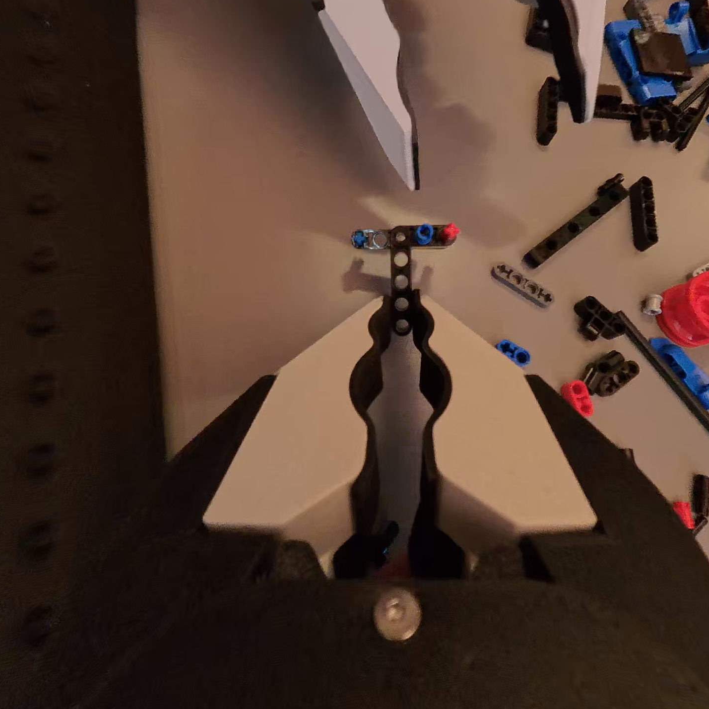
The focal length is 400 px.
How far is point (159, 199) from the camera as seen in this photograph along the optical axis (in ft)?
0.575

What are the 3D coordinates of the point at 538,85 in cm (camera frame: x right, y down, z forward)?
(10.3, -15.1, 20.3)

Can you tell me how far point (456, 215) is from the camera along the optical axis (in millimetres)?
181

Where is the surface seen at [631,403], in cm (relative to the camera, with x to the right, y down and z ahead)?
(12.4, 2.1, 16.4)

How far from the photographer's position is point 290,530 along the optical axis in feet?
0.216

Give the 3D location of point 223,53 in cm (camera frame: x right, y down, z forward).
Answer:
(-6.1, -14.6, 19.4)

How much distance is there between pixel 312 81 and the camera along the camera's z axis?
194mm

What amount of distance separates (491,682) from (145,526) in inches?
2.12

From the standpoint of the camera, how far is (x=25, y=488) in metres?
0.130

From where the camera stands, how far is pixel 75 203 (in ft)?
0.500

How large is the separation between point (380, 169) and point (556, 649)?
0.609 feet

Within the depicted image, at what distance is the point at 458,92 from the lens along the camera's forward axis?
0.650 ft

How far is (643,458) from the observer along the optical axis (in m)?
0.158

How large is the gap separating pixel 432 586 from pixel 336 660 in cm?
1.4

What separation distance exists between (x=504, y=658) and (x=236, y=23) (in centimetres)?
26.3

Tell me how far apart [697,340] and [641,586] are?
16.6 cm

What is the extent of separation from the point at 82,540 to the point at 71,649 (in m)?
0.085

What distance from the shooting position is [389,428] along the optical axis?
0.158 meters
